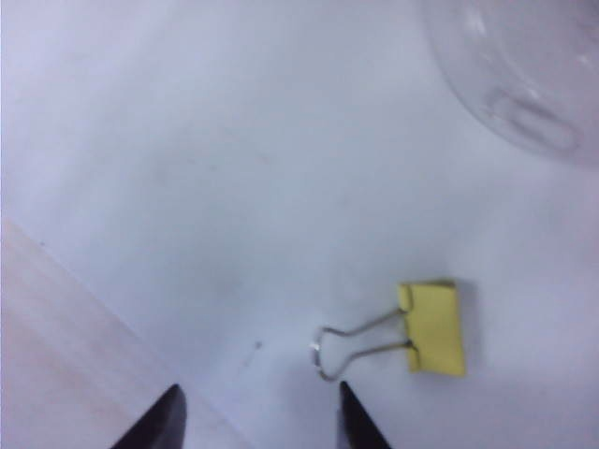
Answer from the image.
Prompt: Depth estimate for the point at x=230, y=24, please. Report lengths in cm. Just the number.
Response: 12.2

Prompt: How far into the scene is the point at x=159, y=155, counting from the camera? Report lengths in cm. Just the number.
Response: 12.4

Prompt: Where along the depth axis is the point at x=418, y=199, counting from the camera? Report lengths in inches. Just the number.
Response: 5.0

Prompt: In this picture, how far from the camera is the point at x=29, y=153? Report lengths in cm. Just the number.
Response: 12.4

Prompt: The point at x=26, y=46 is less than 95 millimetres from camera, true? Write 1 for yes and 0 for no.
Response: 0

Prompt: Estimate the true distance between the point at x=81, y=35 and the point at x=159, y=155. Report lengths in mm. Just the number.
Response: 40

